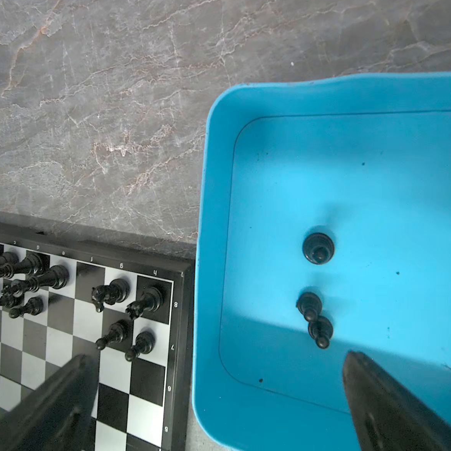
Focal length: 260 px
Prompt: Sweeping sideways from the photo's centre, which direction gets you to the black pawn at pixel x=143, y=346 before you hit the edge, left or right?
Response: Left

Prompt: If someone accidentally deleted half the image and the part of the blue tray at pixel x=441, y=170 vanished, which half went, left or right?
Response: Right

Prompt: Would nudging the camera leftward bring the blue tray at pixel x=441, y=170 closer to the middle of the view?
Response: No

